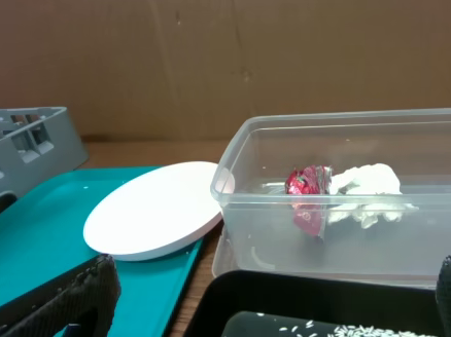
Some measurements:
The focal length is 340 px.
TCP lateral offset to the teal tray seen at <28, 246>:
Left by 0.307 m.
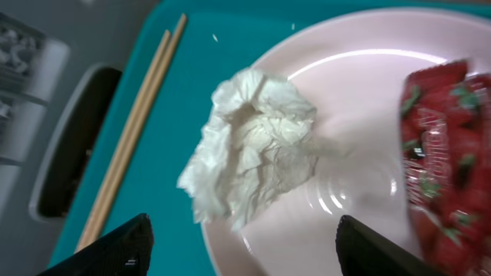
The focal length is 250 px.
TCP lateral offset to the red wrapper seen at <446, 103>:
Right by 0.094 m.
